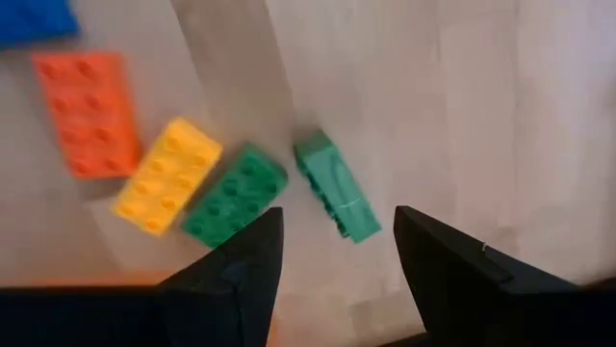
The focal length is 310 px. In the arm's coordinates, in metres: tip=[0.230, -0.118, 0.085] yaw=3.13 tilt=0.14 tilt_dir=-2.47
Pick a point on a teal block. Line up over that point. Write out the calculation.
Teal block: at (336, 186)
Going straight down, the gripper lands at: (314, 176)
Offset right in the image ≈ 0.012 m
Offset up in the image ≈ -0.006 m
Image right, in the arm's axes = (cos(yaw), sin(yaw)) = (cos(3.13), sin(3.13)) = (-1.000, 0.012)
Image up, in the arm's axes = (-sin(yaw), cos(yaw)) = (-0.012, -1.000)
Move = offset right × image right + offset up × image up = 0.012 × (-1.000, 0.012) + (-0.006) × (-0.012, -1.000) = (-0.012, 0.006) m
New position = tip + move = (0.230, -0.118) + (-0.012, 0.006) = (0.218, -0.112) m
Distance to move = √((-0.012)² + 0.006²) = 0.013 m
Lined up already (within 0.02 m)? 0.013 < 0.02, so yes
